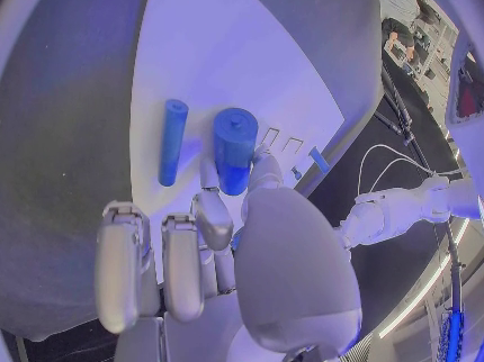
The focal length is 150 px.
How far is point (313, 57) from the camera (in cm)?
11.5
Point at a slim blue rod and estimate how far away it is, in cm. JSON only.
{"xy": [172, 141], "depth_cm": 8.4}
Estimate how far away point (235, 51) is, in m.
0.078
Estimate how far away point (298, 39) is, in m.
0.093
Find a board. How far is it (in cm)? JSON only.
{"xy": [238, 35], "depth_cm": 7.1}
